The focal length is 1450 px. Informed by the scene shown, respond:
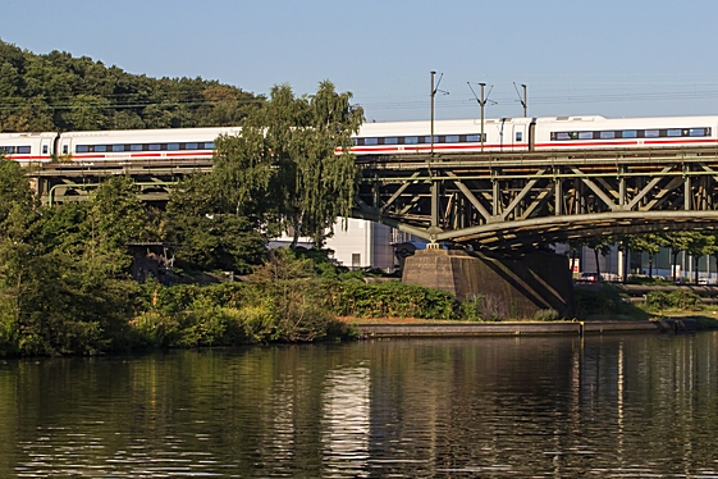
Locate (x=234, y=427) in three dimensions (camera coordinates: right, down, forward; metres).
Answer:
(-2.67, 4.04, 31.85)

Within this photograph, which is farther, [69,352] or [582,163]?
[582,163]

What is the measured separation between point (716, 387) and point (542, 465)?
67.4 ft

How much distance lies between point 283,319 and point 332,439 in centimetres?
3824

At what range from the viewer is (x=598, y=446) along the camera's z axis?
94.6 ft

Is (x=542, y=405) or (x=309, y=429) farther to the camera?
(x=542, y=405)

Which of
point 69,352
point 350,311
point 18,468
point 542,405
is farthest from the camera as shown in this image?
point 350,311

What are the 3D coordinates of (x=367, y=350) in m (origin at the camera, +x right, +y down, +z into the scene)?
(0.42, 4.87, 64.42)

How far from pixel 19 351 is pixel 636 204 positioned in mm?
34877

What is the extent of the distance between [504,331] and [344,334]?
33.4 ft

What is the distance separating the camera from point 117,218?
68.5 metres

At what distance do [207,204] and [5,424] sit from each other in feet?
156

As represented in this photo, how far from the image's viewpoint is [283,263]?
2880 inches

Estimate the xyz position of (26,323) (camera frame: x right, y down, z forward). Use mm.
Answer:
(-12012, 2999, 53511)

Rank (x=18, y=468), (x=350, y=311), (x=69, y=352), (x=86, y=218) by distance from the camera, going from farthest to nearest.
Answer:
(x=350, y=311) → (x=86, y=218) → (x=69, y=352) → (x=18, y=468)

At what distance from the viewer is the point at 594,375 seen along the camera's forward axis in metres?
50.1

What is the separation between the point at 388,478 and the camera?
79.9ft

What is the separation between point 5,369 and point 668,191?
41573 mm

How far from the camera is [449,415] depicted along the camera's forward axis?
115 feet

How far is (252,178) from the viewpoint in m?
79.7

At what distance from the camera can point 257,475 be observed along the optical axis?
24.3m

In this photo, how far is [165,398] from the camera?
38.5 m

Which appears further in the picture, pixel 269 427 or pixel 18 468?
pixel 269 427
